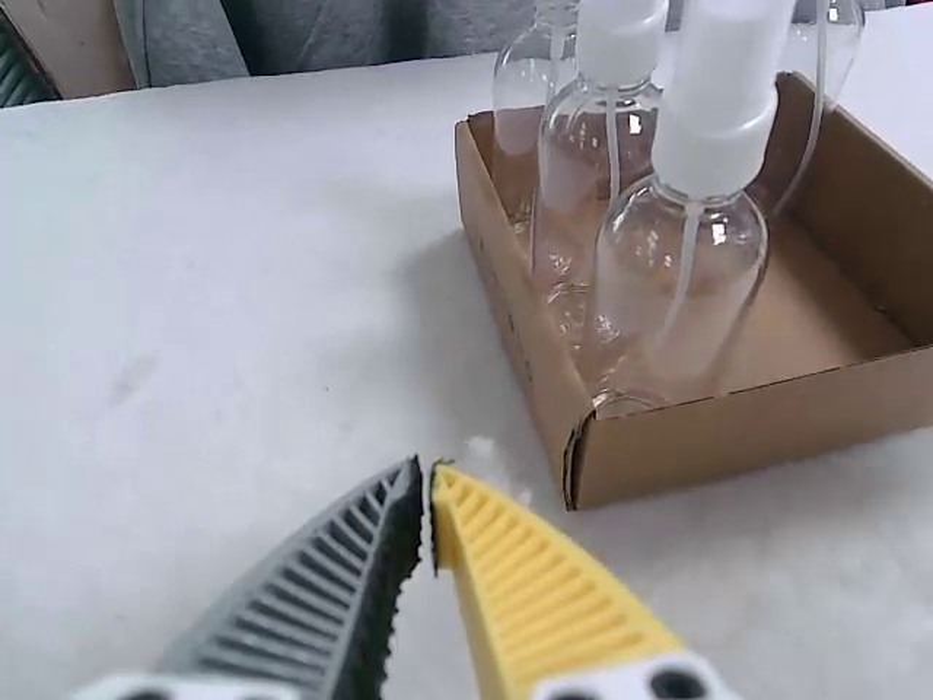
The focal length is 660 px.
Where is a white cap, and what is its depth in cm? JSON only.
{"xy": [715, 102], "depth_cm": 12.7}
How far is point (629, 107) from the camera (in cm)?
18.7
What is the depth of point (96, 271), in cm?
31.8
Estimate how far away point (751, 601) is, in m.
0.199
